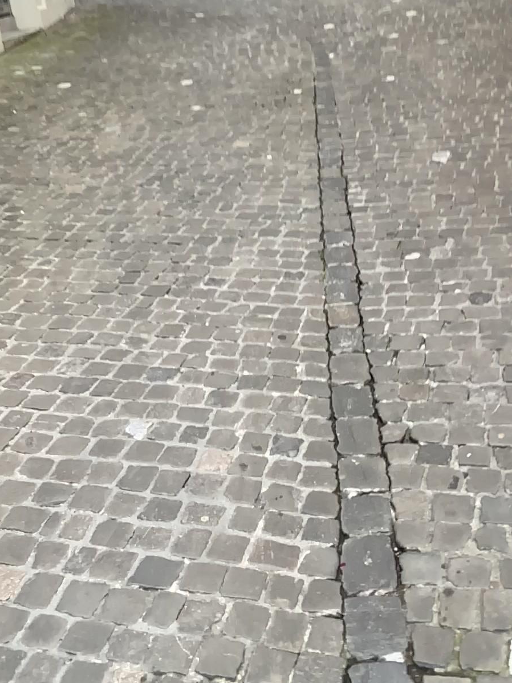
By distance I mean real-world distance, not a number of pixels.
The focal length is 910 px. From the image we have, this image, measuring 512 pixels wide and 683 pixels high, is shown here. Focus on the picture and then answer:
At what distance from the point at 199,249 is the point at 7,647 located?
2.13 m

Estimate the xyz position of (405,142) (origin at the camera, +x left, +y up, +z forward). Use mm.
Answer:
(-798, 1065, 4791)

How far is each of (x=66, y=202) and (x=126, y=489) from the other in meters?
2.39

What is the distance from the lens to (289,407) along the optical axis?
271 cm

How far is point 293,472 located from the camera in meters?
2.44

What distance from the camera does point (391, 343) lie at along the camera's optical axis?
9.75 ft

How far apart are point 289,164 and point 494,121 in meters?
1.18

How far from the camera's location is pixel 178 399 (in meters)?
2.79

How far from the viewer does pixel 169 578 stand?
214 centimetres

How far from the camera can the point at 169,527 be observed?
7.52 feet

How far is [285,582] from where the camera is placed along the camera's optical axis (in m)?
2.10

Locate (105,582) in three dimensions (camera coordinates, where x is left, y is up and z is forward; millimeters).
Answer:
(347, -556, 2141)

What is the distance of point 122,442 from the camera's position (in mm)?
2619

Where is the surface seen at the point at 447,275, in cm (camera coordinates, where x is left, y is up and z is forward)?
(-71, 25, 336)

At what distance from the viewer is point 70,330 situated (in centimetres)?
324
